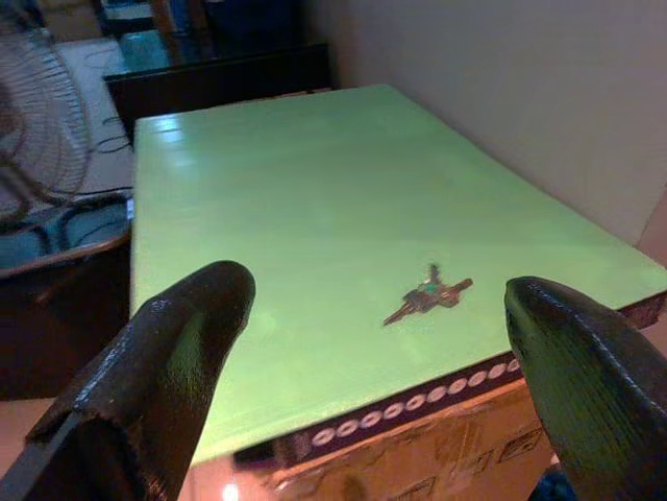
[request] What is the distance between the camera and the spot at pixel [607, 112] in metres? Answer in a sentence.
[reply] It's 0.397 metres away.
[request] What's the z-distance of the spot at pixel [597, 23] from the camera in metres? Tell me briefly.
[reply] 0.386 metres, roughly.
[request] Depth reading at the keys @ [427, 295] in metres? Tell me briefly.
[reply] Looks like 0.365 metres.
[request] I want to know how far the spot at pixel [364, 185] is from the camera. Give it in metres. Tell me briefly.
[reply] Around 0.511 metres.
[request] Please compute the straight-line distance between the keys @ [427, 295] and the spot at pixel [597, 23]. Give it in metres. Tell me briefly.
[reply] Close to 0.293 metres.
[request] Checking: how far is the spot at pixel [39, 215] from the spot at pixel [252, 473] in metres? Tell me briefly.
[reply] Best guess: 0.843 metres.
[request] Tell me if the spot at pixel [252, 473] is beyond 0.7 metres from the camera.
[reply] No.
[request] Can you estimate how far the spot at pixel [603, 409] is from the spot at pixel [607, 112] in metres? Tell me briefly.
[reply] Close to 0.422 metres.
